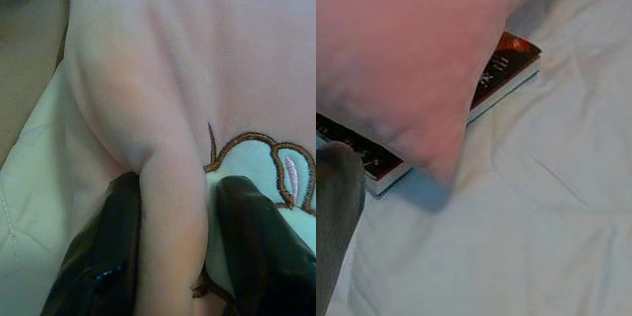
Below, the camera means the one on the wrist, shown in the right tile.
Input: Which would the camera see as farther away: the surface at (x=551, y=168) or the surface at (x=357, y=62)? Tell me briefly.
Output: The surface at (x=551, y=168), I'd say.
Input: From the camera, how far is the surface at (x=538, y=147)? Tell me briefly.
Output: 34.2 centimetres or so.
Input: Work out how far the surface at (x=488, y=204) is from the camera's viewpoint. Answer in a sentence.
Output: It's roughly 30.2 centimetres from the lens.
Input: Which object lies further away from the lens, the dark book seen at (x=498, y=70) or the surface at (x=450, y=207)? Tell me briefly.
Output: The dark book seen at (x=498, y=70).
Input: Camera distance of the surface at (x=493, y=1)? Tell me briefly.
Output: Depth: 28.9 centimetres.
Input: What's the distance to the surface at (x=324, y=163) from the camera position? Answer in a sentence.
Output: It's roughly 8.9 centimetres from the lens.
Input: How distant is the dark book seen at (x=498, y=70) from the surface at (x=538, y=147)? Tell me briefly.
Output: Best guess: 8.3 centimetres.
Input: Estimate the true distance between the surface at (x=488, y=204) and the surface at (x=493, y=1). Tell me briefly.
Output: About 14.3 centimetres.
